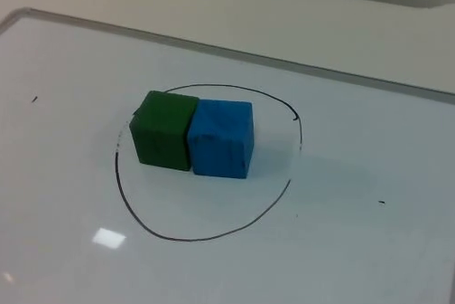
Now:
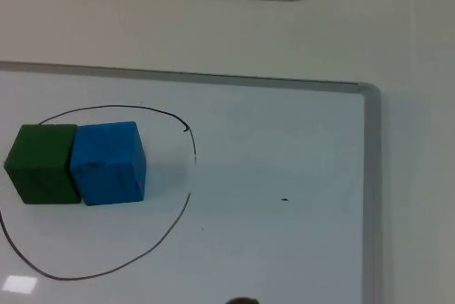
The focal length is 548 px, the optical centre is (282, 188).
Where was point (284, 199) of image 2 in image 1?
[381, 202]
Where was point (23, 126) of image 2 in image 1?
[150, 91]
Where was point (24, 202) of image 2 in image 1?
[140, 161]
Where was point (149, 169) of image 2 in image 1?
[255, 151]
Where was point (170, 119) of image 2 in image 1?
[281, 106]
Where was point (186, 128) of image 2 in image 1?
[296, 117]
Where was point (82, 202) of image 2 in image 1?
[191, 170]
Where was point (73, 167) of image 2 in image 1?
[190, 137]
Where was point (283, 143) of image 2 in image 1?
[389, 147]
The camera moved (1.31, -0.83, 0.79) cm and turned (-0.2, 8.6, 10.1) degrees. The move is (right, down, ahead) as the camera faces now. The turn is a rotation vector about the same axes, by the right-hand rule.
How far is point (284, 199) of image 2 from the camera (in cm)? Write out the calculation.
In image 1: (381, 202)
Lens distortion: small
With the camera's turn undone = (381, 202) rotated by (0.2, -8.6, -10.1) degrees = (299, 190)
Shift in x = 299 − 284 = 15 px
Pixels from centre = 299 − 282 = 17 px
Depth = (focal length × move right − pixels from centre × move ahead) ÷ shift = (548 × 1.31 − 17 × 0.79) ÷ 15 = (717.88 − 13.43) ÷ 15 = 704.45 ÷ 15 = 47.0 cm
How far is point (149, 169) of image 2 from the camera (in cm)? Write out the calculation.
In image 1: (255, 151)
Lens distortion: small
With the camera's turn undone = (255, 151) rotated by (0.2, -8.6, -10.1) degrees = (165, 161)
Shift in x = 165 − 149 = 16 px
Pixels from centre = 165 − 282 = -117 px
Depth = (focal length × move right − pixels from centre × move ahead) ÷ shift = (548 × 1.31 − (-117) × 0.79) ÷ 16 = (717.88 − (-92.43)) ÷ 16 = 810.31 ÷ 16 = 50.6 cm
